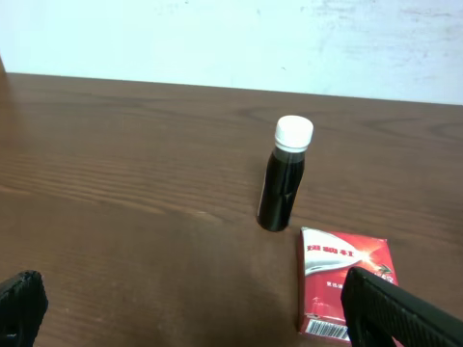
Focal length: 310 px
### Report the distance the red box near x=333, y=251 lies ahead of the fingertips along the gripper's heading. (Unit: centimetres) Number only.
13.3

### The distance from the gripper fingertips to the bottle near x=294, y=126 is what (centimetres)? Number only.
19.5

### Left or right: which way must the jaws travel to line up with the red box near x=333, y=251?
right

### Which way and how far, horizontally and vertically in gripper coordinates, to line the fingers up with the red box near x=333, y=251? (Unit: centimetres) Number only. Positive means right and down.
12.1, 9.8

